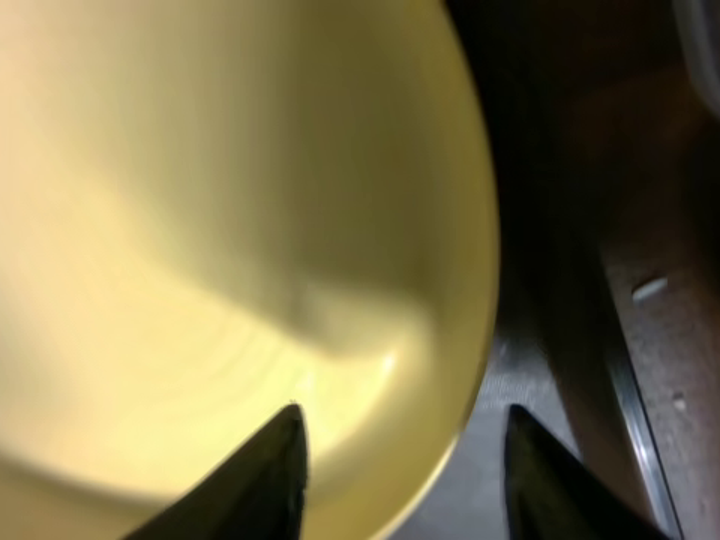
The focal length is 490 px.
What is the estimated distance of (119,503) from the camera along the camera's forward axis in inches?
5.64

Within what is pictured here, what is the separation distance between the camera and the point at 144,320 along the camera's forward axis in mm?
120

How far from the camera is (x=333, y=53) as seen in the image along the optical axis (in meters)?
0.087

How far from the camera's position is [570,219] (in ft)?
0.297

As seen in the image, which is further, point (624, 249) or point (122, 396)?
point (122, 396)

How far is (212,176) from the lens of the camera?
0.101 m

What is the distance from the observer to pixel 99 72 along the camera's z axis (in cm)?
10.0

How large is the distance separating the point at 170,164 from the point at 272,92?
0.027m

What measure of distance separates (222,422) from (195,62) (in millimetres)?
83

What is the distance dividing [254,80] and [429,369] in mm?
65

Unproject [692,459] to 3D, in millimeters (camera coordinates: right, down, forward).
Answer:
(73, 42, 100)

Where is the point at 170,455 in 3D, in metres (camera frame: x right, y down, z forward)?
(-0.050, 0.049, 0.133)

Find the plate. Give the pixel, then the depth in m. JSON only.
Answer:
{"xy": [149, 225], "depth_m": 0.109}

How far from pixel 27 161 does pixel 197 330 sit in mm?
52

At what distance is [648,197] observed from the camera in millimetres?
85

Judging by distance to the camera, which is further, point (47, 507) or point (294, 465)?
point (47, 507)

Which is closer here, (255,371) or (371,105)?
(371,105)

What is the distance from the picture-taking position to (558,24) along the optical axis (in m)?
0.080
